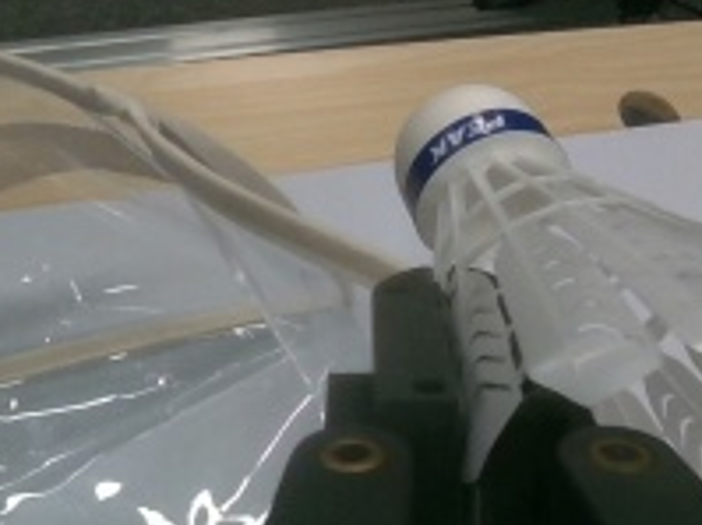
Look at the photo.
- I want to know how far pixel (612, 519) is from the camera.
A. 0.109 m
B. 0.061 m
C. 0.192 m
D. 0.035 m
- B. 0.061 m
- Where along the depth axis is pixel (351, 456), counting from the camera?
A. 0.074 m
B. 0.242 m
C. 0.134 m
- A. 0.074 m
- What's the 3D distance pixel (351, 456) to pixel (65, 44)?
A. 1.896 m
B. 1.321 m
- B. 1.321 m
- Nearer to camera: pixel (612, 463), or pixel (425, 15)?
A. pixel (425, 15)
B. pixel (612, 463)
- B. pixel (612, 463)
